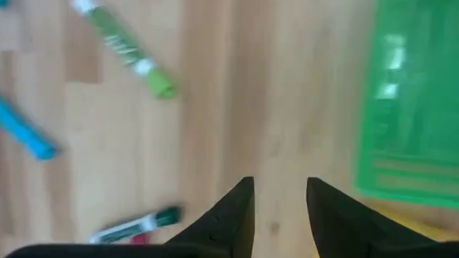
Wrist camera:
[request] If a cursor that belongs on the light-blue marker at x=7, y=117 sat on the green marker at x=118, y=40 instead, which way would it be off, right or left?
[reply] Right
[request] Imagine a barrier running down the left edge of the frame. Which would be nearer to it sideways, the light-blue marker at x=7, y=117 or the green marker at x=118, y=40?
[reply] The light-blue marker
